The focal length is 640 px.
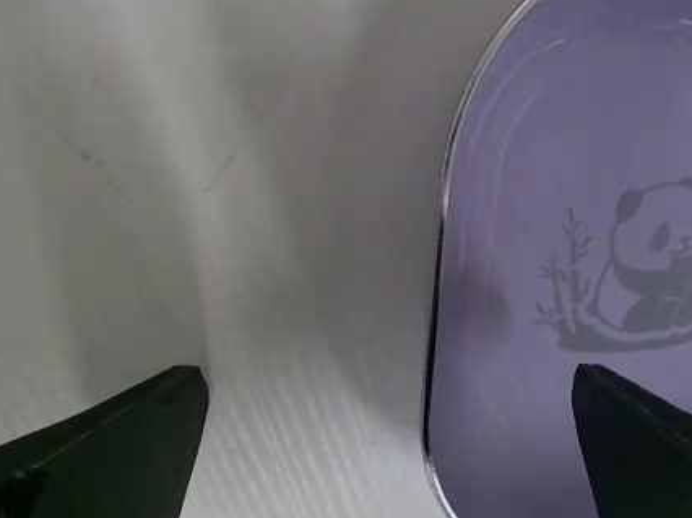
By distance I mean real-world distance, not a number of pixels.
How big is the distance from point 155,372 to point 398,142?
79mm

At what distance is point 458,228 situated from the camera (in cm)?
15.8

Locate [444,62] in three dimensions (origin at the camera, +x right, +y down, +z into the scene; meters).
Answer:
(0.023, -0.045, 0.149)

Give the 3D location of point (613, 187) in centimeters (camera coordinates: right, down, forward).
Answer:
(7.0, -1.9, 16.3)

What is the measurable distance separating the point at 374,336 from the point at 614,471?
67mm

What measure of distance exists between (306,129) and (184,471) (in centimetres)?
8.0

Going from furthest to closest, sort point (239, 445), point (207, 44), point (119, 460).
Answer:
point (239, 445) > point (207, 44) > point (119, 460)

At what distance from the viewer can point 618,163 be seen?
0.530ft

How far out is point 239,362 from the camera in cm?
15.6

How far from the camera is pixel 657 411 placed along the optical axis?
102 mm

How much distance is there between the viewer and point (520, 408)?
173 mm

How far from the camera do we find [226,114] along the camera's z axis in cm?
14.3

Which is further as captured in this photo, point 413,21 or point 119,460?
point 413,21

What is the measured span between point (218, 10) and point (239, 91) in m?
0.016

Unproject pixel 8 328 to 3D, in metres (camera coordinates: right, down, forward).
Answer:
(-0.073, 0.015, 0.144)

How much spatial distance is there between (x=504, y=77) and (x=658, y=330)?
0.284 feet

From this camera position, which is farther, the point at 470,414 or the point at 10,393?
the point at 470,414

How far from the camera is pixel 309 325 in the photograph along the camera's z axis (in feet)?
0.515

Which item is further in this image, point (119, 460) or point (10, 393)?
point (10, 393)

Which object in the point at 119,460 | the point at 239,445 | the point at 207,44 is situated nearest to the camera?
the point at 119,460

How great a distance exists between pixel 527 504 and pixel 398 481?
3.5 cm

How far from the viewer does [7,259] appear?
0.141 meters

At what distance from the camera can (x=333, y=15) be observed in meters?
0.143
